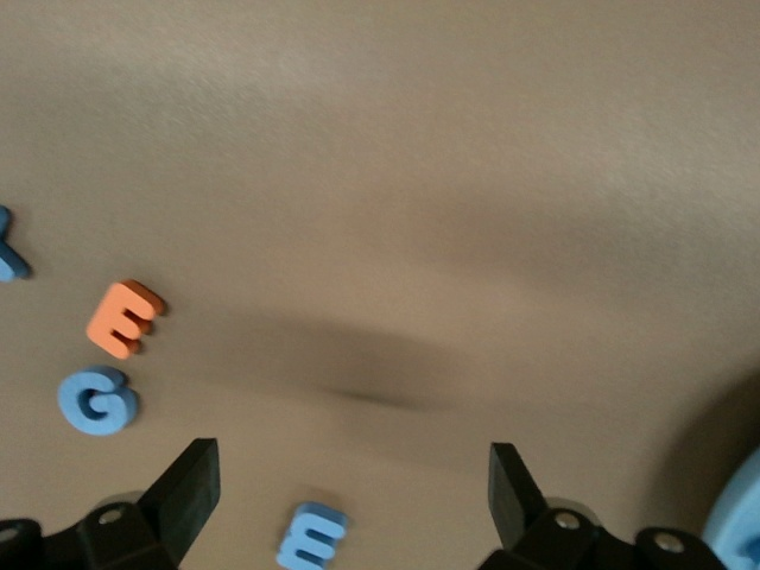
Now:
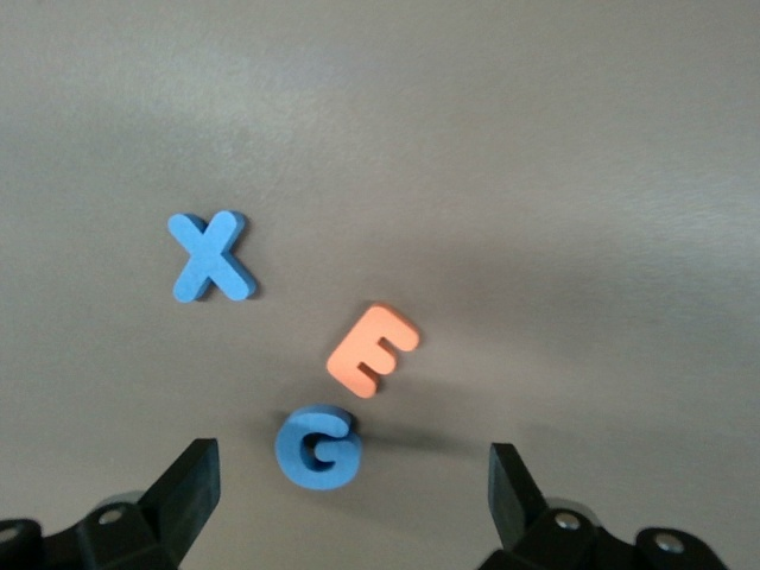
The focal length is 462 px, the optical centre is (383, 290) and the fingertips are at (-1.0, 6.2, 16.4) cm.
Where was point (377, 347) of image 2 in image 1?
[123, 316]
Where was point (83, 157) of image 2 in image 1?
out of view
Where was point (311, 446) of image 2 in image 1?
[86, 399]
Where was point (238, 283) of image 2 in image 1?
[4, 267]
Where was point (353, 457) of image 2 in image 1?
[121, 407]
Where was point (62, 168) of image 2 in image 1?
out of view
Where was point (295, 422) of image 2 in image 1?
[70, 380]
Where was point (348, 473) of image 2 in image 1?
[119, 420]
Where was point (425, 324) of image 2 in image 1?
[170, 296]
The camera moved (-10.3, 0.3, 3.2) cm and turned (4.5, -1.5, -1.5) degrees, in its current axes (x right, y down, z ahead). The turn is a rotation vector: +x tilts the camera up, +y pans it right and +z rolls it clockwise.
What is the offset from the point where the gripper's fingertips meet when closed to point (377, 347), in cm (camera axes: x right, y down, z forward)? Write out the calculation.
Match in image 1: (123, 316)
Lens distortion: small
With the camera's turn undone = (123, 316) rotated by (-4.5, 1.5, 1.5) degrees = (136, 345)
Parallax in x = 136 - 377 = -241 px
Pixels from centre = 136 - 383 = -247 px
Depth = (focal length * move right - pixels from centre * move ahead) / parallax = (462 * (-10.3) - (-247) * 3.2) / (-241) = (-4758.6 - (-790.4)) / (-241) = -3968.2 / (-241) = 16.5 cm
Right of the camera = (x - centre x) * depth / focal length = (377 - 383) * 16.5 / 462 = -0.2 cm
Down from the camera = (y - centre y) * depth / focal length = (347 - 290) * 16.5 / 462 = 2.0 cm
From the fingertips = (right, down, depth) - fingertips = (-0.2, 2.0, 16.5) - (-1.0, 6.2, 16.4) = (0.8, -4.2, 0.1) cm
Would the fingertips close on that exact spot? no
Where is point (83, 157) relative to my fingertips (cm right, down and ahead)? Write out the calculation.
Match in image 1: out of view, so can't triangulate
Depth ≈ 16.8 cm
Right of the camera ≈ -11.1 cm
Down from the camera ≈ -4.9 cm
From the fingertips = (right, down, depth) - fingertips = (-11.1, -4.9, 16.8) - (-1.0, 6.2, 16.4) = (-10.1, -11.1, 0.4) cm
Would the fingertips close on that exact spot? no
